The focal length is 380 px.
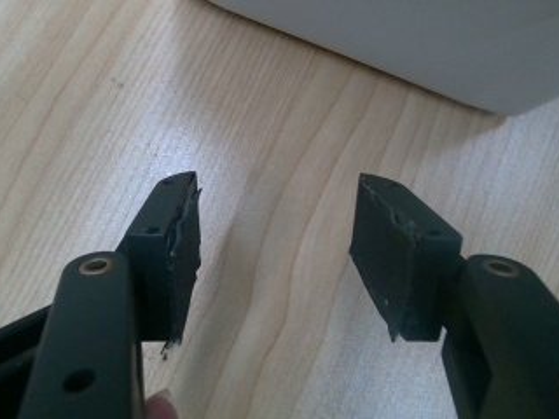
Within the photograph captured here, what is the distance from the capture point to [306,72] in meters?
0.157

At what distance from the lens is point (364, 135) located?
0.155m

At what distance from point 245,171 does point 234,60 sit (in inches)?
1.88

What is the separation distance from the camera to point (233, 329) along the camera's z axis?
0.136m

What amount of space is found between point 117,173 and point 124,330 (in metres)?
0.097

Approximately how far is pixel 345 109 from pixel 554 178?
0.090 metres

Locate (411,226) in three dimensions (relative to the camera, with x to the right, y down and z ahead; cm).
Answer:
(2.8, 0.3, 8.2)

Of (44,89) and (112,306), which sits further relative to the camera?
(44,89)

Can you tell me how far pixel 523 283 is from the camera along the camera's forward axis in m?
0.072

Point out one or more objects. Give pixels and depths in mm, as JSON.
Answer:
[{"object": "white storage box", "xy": [444, 42], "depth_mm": 126}]

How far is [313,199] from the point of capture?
0.148 m

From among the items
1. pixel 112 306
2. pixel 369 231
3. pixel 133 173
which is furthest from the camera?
pixel 133 173

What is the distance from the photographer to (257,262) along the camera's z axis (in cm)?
14.2

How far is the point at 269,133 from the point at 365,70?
0.162ft

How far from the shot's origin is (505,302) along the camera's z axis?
6.7 cm

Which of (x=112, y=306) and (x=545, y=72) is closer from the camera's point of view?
(x=112, y=306)

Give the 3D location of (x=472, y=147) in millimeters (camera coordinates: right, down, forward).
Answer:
(78, -25, 160)

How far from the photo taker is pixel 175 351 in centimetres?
13.3
